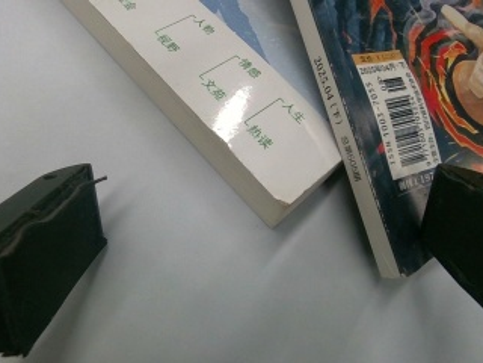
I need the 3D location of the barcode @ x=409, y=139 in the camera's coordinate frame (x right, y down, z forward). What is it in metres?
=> 0.052, -0.012, 0.099
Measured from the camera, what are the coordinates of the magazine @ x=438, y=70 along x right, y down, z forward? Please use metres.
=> 0.067, -0.037, 0.108
